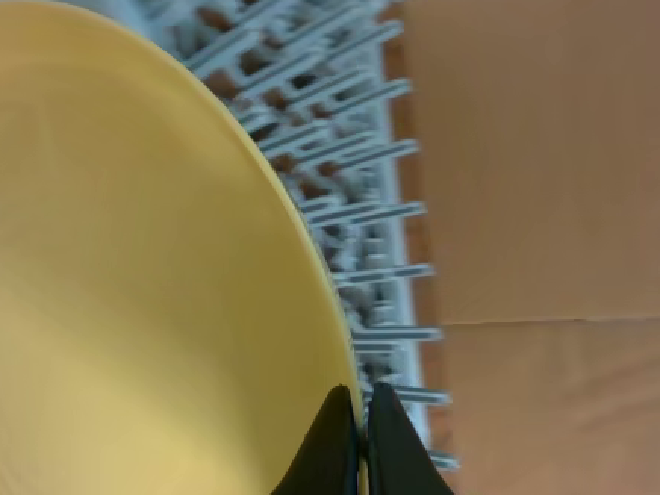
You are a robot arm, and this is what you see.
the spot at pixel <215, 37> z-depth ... 40 centimeters
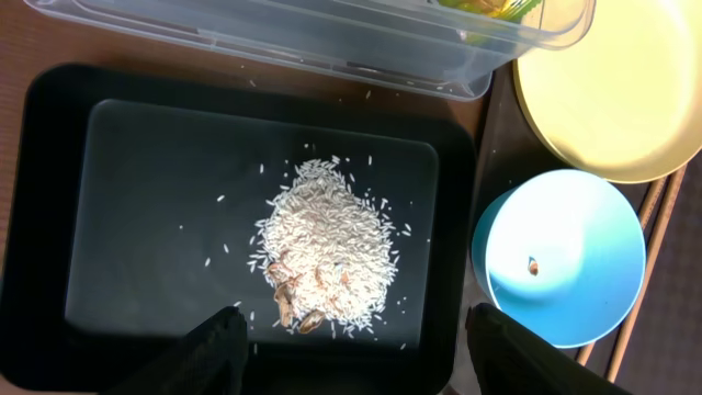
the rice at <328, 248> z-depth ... 26 centimeters
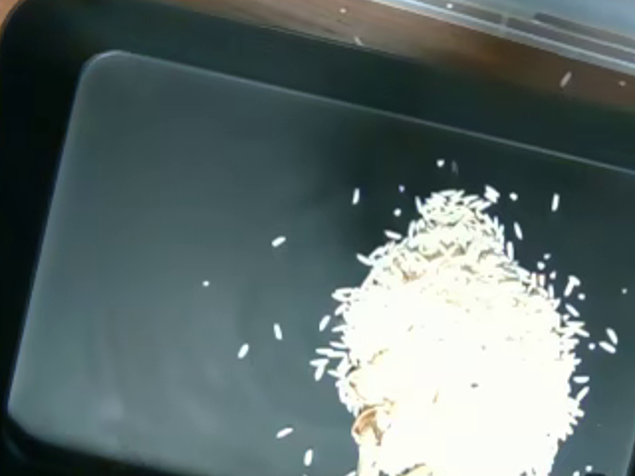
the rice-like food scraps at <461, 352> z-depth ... 25 centimeters
